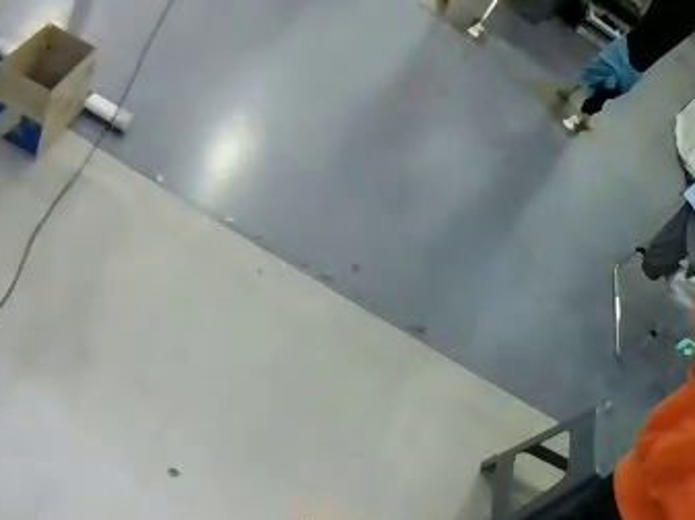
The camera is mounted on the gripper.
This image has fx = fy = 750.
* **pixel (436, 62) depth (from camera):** 3.42 m
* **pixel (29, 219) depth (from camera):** 1.80 m
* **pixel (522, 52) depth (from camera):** 4.01 m
